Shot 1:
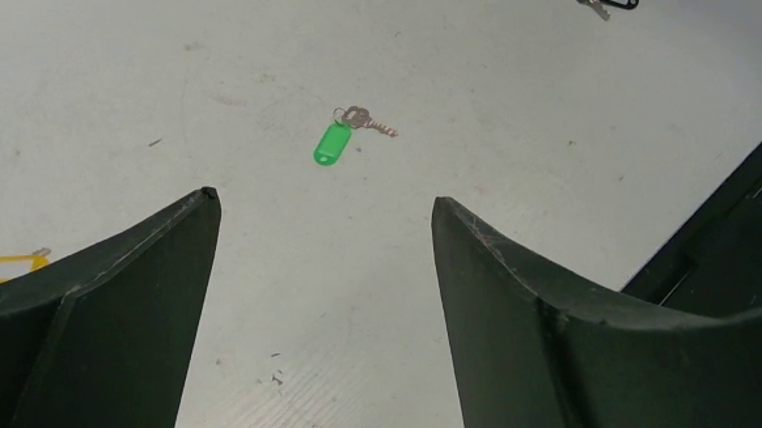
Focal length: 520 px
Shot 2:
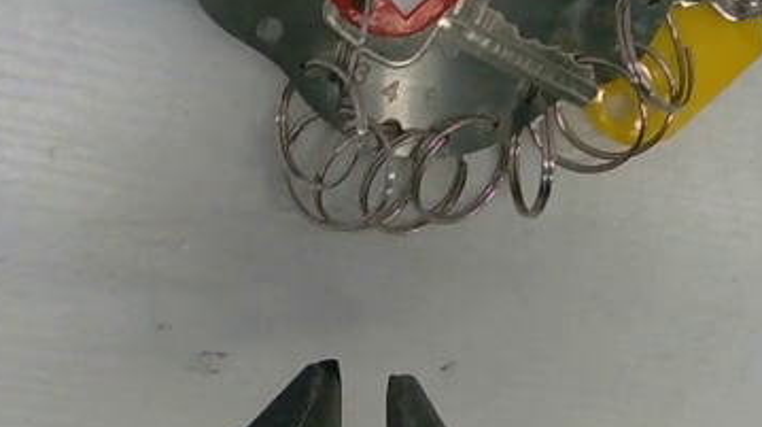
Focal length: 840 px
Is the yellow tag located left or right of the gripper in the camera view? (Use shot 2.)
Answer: right
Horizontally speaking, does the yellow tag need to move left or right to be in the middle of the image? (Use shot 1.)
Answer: right
